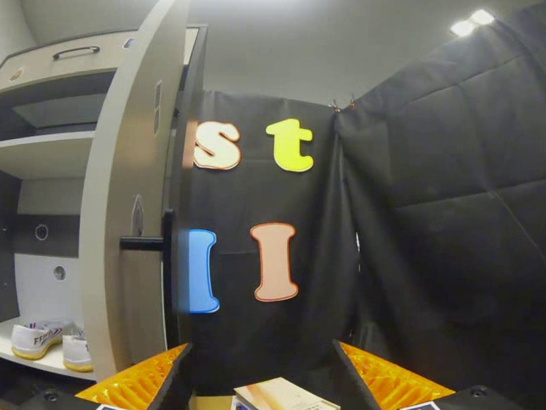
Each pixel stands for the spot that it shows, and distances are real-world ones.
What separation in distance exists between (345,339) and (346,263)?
0.335 meters

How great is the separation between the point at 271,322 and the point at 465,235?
0.690m

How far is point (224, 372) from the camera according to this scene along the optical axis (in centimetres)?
75.0

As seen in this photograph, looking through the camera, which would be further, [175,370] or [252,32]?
[252,32]

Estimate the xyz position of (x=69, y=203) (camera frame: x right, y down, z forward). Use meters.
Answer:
(-0.517, -0.021, 0.547)

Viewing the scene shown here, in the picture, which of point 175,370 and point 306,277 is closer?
point 175,370

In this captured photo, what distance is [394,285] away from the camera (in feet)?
2.416

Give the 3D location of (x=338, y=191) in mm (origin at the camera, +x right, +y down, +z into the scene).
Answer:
(256, -65, 1039)

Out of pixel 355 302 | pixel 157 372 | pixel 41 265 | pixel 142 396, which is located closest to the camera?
pixel 142 396

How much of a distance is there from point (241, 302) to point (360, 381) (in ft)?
2.661

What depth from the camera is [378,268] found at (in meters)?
0.818

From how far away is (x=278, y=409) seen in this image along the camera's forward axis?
0.498 m

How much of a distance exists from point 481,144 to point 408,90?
36.8 centimetres

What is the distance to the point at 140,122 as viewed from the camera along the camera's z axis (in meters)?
0.178

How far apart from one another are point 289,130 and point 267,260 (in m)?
0.596

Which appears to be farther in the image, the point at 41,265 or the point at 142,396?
the point at 41,265

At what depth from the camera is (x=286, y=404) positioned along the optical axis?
0.525m

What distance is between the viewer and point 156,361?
0.106 metres

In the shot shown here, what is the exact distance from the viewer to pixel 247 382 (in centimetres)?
76.4

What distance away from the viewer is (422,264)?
0.636 meters

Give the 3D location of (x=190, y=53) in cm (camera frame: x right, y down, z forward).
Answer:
(-15.1, -33.2, 42.0)

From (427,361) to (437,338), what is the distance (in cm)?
9.2

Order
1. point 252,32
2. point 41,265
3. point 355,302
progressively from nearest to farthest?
point 41,265 → point 355,302 → point 252,32
